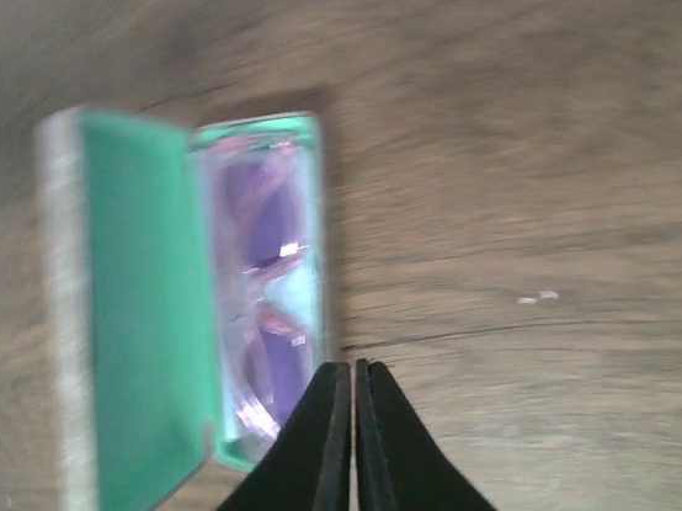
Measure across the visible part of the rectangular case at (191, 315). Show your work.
Physical size ≈ 15.7 cm
Edges: (179, 126), (202, 463)
Size in pixels = √((202 - 179)² + (463 - 126)²) = 338 px
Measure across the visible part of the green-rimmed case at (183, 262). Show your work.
Physical size ≈ 15.7 cm
Edges: (179, 127), (191, 473)
Size in pixels = √((191 - 179)² + (473 - 127)²) = 346 px
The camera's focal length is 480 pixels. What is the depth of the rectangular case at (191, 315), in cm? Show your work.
Distance from the camera = focal length · physical size / size in pixels = 480 · 15.7 / 338 = 22.3 cm
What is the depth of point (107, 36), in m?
0.274
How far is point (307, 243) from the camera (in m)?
0.208
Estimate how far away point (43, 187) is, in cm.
31.0
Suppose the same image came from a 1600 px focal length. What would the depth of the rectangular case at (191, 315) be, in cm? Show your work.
Distance from the camera = focal length · physical size / size in pixels = 1600 · 15.7 / 338 = 74.3 cm
